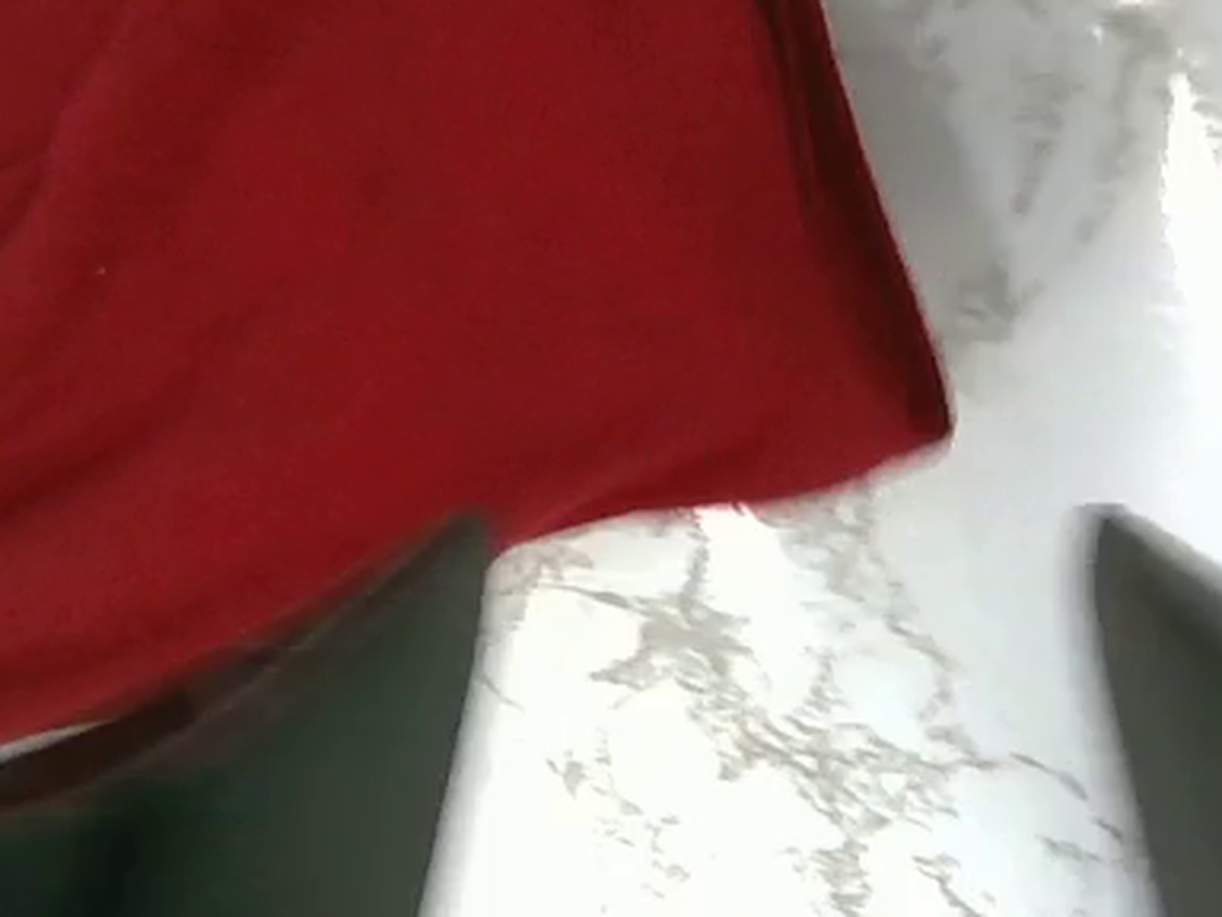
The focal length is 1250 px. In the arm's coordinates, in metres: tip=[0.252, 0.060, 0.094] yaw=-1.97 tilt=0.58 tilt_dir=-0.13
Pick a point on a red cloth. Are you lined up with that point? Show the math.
Red cloth: at (319, 135)
Spot straight below the gripper: (857, 360)
Offset right in the picture ≈ -0.098 m
Offset up in the picture ≈ 0.037 m
Picture right, in the arm's axes = (cos(yaw), sin(yaw)) = (cos(-1.97), sin(-1.97)) = (-0.389, -0.921)
Picture up, in the arm's axes = (-sin(yaw), cos(yaw)) = (0.921, -0.389)
Move = offset right × picture right + offset up × picture up = -0.098 × (-0.389, -0.921) + 0.037 × (0.921, -0.389) = (0.072, 0.076) m
Goal = tip + move = (0.252, 0.060) + (0.072, 0.076) = (0.324, 0.136) m
Distance to move = √(0.072² + 0.076²) = 0.105 m
Lined up (within 0.02 m)? 0.105 ≥ 0.02, so no
